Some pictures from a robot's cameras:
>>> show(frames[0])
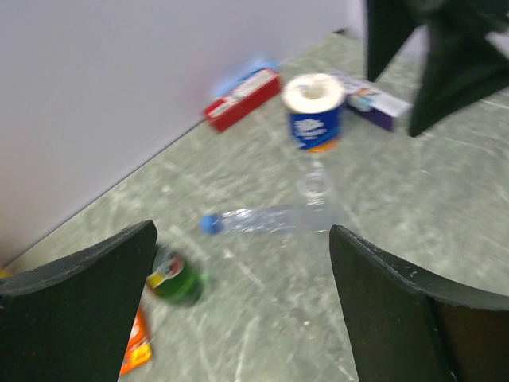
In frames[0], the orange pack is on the left.
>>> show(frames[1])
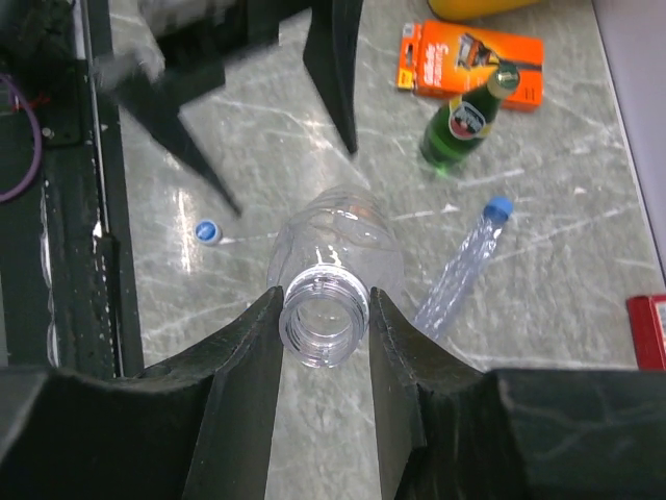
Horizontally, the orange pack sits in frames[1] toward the right.
